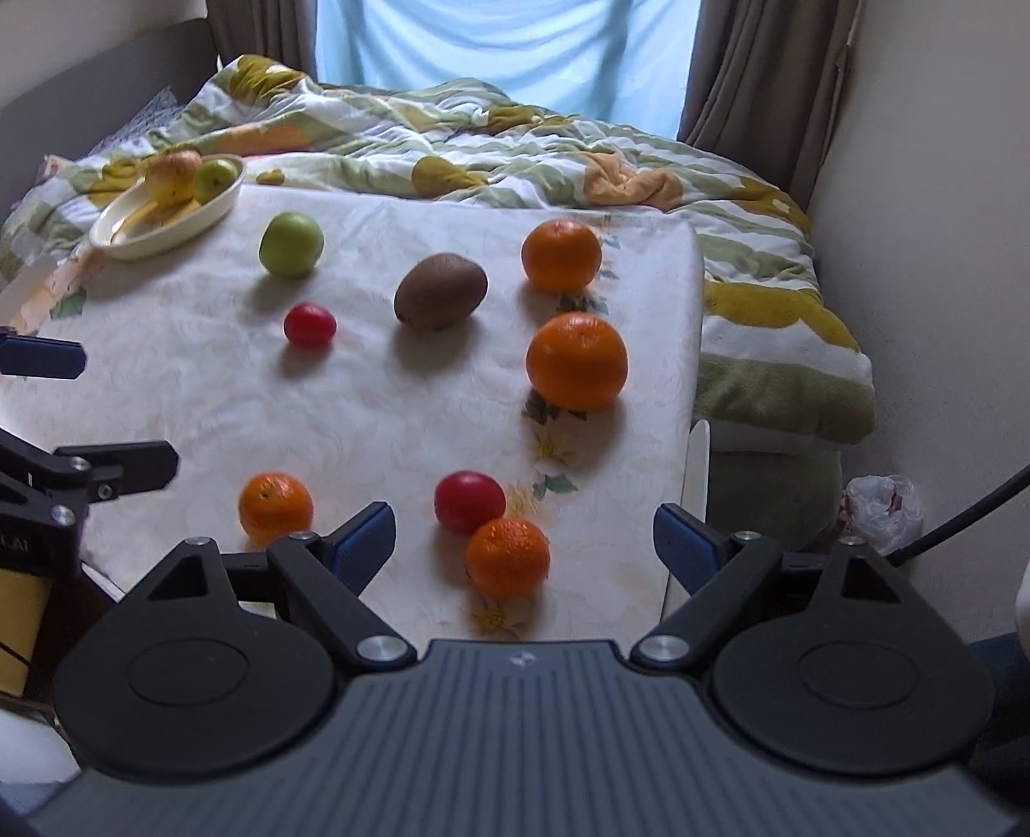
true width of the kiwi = 5.8 cm
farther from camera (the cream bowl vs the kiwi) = The cream bowl
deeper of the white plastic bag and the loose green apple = The white plastic bag
